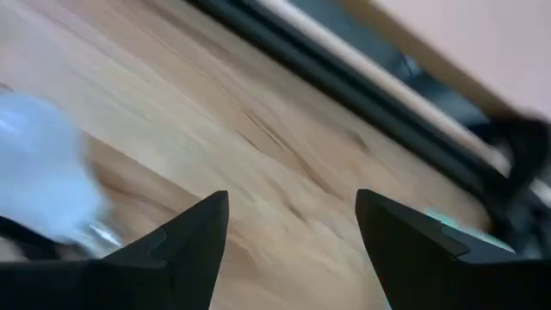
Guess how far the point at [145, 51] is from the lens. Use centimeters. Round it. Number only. 17
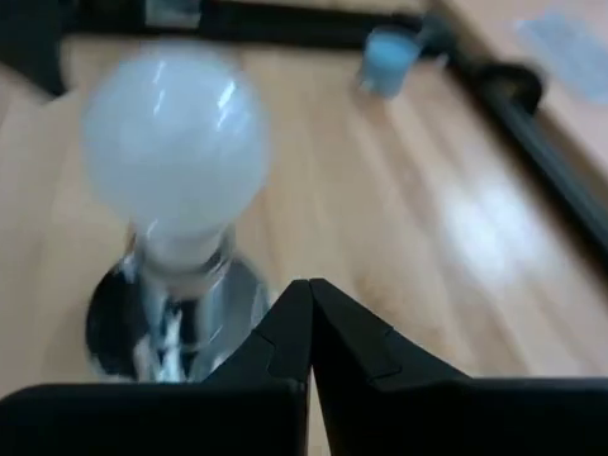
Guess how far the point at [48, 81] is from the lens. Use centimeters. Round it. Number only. 11
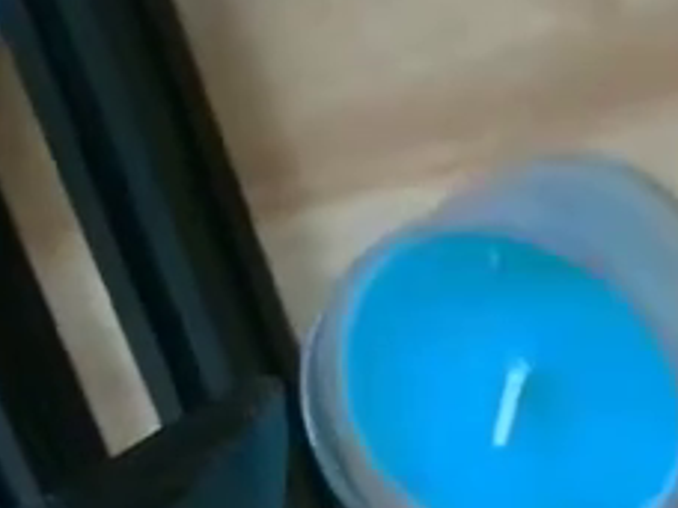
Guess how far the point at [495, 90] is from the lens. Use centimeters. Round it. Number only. 14
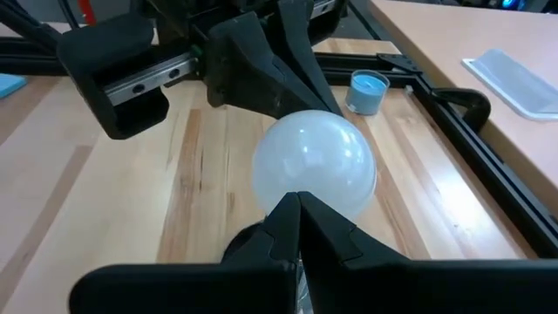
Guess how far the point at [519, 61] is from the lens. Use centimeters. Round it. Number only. 55
